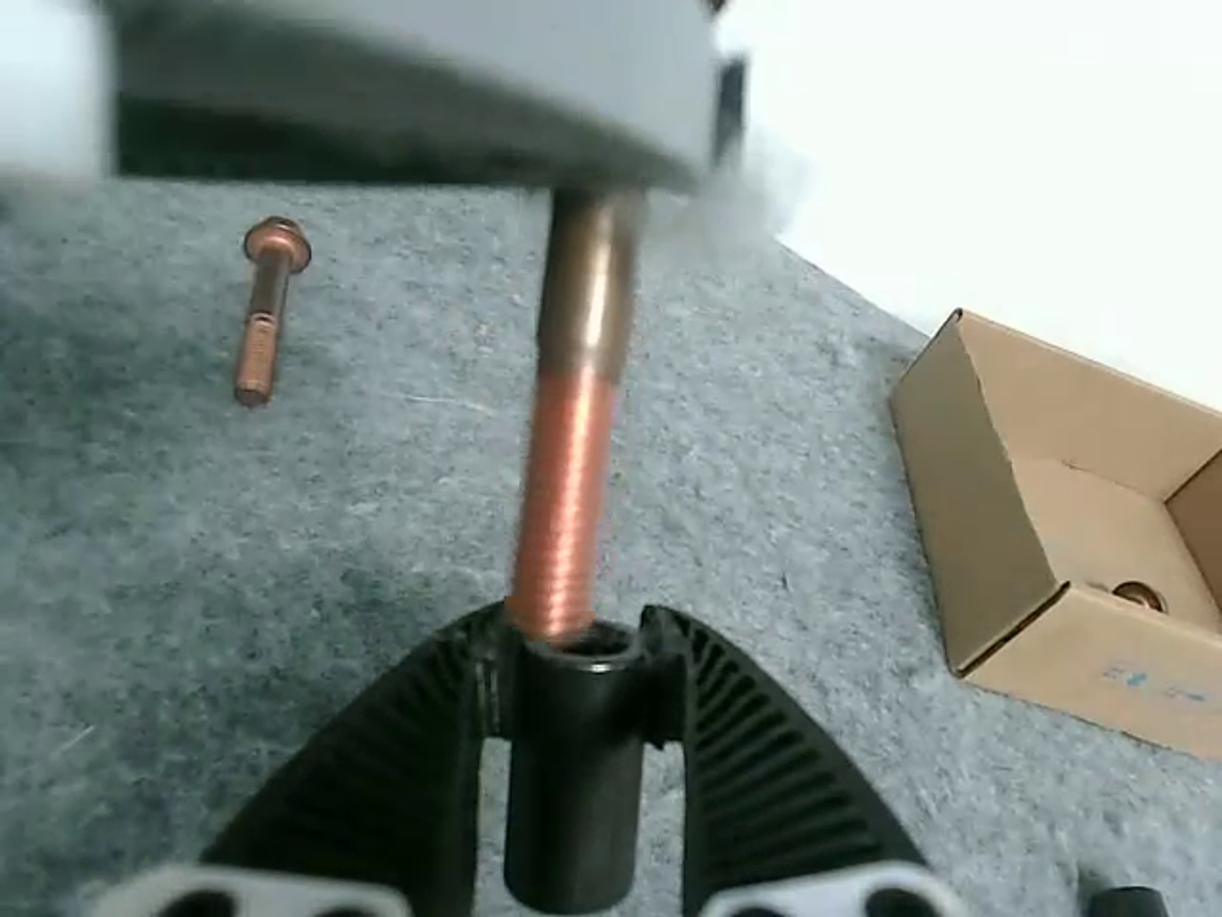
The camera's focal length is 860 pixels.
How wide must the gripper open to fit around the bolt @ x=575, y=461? Looks like 1.0 cm.
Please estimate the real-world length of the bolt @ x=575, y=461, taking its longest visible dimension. Roughly 5.6 cm at its longest.
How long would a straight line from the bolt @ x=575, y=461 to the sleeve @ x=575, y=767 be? Close to 3.9 cm.
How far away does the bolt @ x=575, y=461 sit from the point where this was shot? It's roughly 11.1 cm from the lens.
